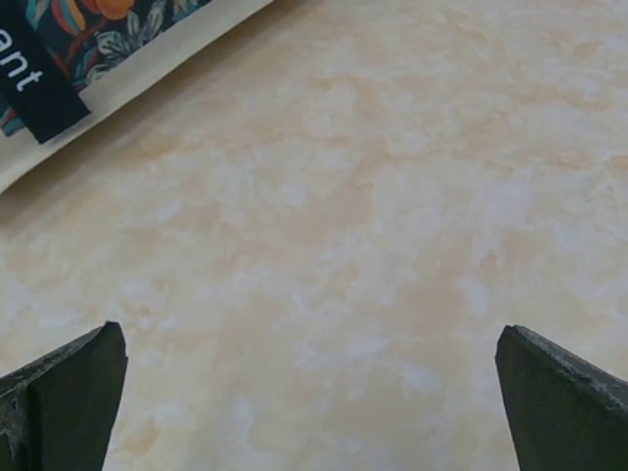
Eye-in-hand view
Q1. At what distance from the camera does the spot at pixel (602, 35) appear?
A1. 17.0 in or so.

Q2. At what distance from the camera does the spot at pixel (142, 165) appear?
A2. 16.9 in or so.

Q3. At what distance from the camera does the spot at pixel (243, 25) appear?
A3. 19.9 in or so.

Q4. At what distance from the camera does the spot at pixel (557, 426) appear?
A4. 4.3 in or so.

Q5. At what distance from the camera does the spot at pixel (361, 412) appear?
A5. 11.9 in or so.

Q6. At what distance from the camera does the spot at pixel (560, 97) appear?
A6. 15.9 in or so.

